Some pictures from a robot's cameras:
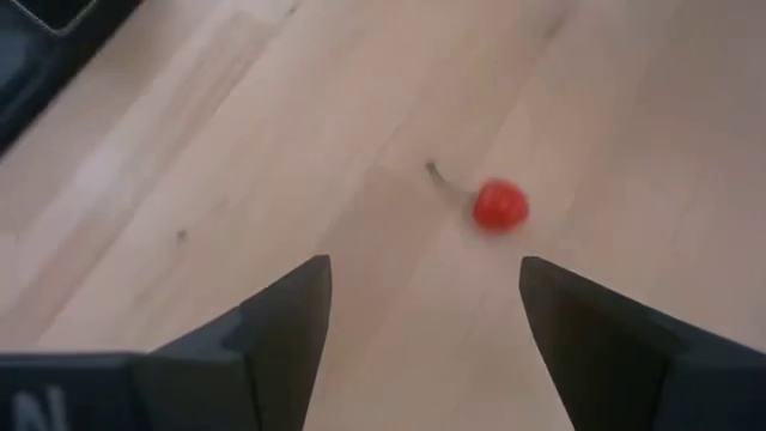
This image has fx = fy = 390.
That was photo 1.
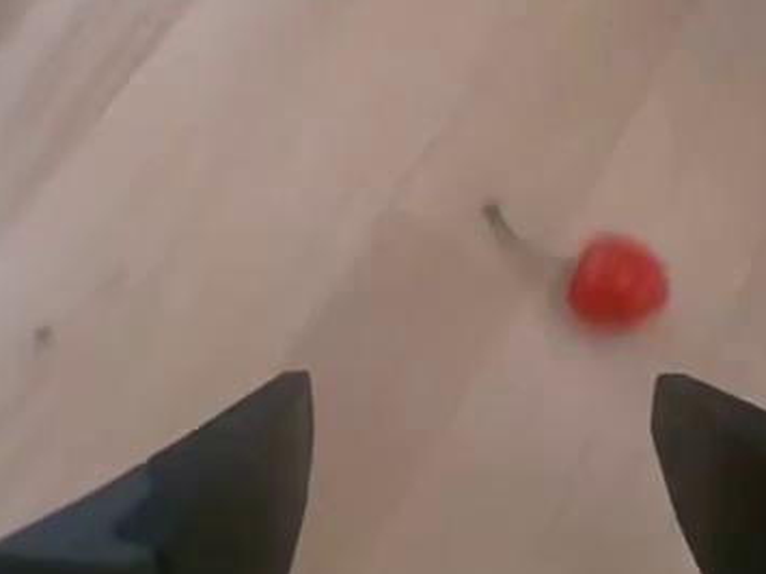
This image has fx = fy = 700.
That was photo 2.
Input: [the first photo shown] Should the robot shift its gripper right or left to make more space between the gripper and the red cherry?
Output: Left
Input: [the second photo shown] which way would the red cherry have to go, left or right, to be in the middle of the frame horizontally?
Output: Left
